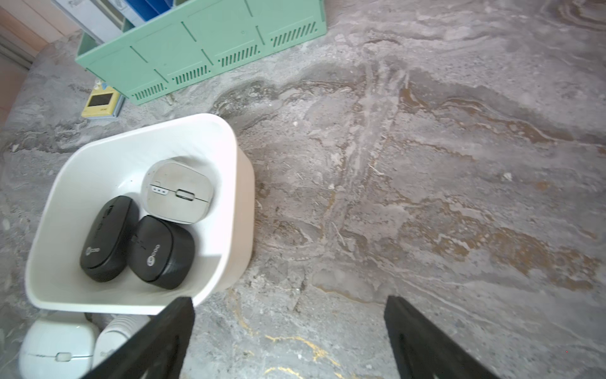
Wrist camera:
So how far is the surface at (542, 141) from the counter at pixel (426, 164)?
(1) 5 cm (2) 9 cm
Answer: 2
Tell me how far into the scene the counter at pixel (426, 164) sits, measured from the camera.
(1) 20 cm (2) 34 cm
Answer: 1
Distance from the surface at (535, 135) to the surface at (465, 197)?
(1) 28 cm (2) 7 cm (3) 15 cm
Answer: 2
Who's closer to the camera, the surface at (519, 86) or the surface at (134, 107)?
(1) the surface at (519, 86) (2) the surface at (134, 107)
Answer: 1
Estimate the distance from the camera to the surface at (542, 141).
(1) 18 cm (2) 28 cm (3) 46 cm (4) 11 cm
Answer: 1
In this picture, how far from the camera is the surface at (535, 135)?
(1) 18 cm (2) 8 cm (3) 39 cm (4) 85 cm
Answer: 1
